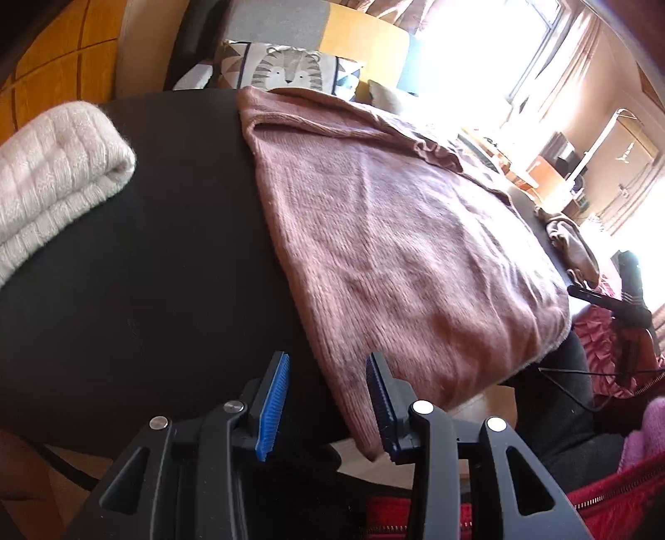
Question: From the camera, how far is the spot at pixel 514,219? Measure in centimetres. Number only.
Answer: 37.4

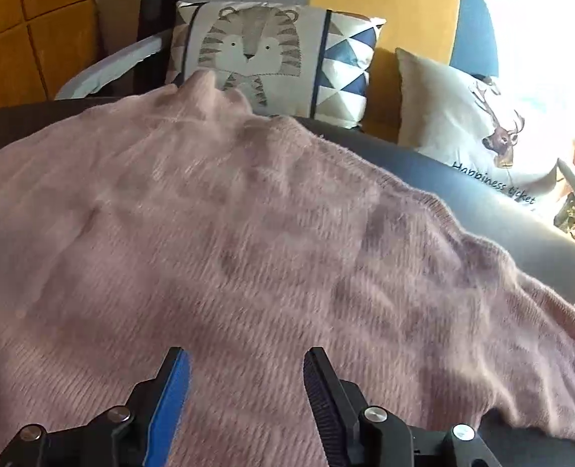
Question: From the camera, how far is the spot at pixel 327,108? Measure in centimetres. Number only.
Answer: 66.2

